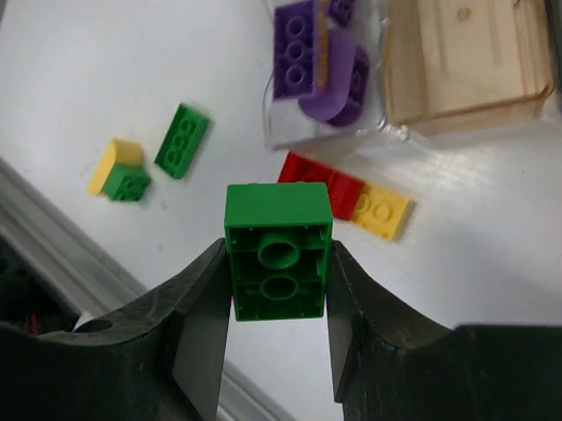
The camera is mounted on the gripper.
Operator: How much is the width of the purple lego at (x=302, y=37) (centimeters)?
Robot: 3.5 centimeters
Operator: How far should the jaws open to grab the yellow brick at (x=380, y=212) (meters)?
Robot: 0.035 meters
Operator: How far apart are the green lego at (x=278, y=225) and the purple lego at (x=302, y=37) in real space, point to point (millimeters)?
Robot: 184 millimeters
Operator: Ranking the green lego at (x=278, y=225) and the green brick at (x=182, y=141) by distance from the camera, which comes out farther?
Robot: the green brick
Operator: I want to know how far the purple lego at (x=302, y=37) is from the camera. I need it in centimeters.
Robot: 27.2 centimeters
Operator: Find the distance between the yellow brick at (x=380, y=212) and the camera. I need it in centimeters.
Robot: 29.2 centimeters
